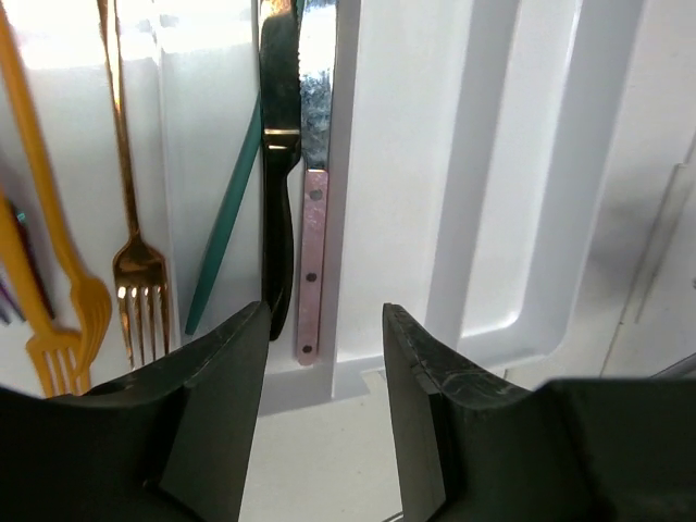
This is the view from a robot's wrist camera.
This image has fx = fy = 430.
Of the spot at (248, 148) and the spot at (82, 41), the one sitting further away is the spot at (248, 148).
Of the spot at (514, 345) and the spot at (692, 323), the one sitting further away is the spot at (692, 323).
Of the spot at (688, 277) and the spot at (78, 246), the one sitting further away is the spot at (688, 277).
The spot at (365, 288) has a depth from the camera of 0.265 m.
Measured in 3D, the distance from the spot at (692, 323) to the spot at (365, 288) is 0.411 m.
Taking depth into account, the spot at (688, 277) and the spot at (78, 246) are 0.518 m apart.
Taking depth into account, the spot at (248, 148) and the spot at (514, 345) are 0.231 m apart.
